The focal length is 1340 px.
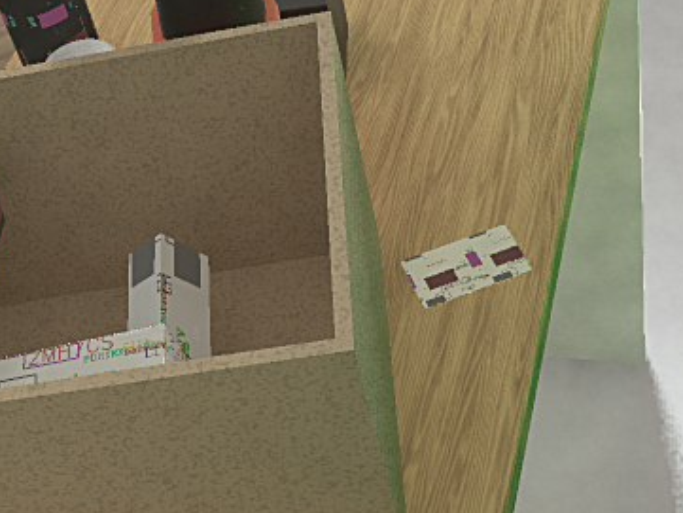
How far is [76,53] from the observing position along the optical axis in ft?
3.566

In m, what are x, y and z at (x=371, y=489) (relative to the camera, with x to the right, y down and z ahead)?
(0.017, 0.134, 0.770)

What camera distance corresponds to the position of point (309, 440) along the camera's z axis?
73.5 centimetres

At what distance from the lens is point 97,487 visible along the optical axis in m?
0.757

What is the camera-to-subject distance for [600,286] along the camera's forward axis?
5.746 ft

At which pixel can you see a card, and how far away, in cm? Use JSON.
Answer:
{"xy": [466, 265], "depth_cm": 101.3}

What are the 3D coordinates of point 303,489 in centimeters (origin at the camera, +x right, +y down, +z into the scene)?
(-2.2, 13.4, 76.7)

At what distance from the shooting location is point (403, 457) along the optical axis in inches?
35.50

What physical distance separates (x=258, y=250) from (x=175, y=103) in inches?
6.17

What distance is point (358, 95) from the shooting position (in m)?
1.181

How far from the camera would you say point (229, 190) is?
3.253 feet

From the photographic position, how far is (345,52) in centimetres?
121.1

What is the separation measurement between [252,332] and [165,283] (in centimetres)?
11.3
